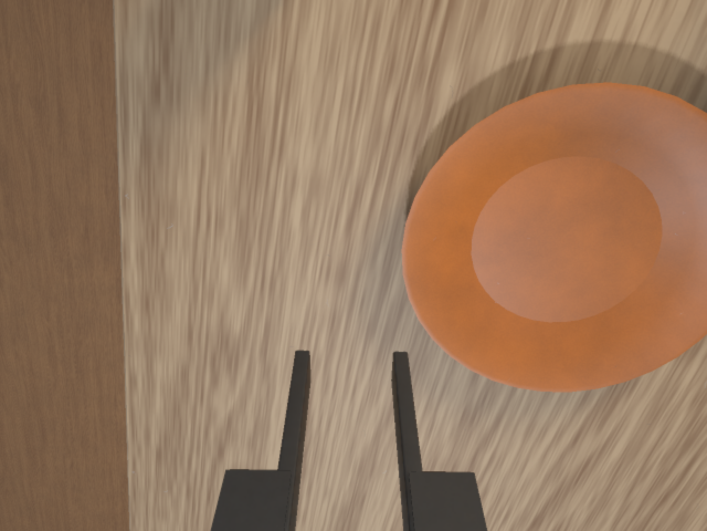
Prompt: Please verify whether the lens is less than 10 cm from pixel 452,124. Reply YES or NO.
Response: NO

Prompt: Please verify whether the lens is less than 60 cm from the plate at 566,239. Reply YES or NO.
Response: YES

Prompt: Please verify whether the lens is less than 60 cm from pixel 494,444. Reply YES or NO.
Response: YES

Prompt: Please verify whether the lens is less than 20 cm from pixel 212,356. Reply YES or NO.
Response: NO

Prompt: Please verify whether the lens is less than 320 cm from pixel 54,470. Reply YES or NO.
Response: YES

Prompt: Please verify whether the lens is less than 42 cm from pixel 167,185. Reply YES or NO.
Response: YES

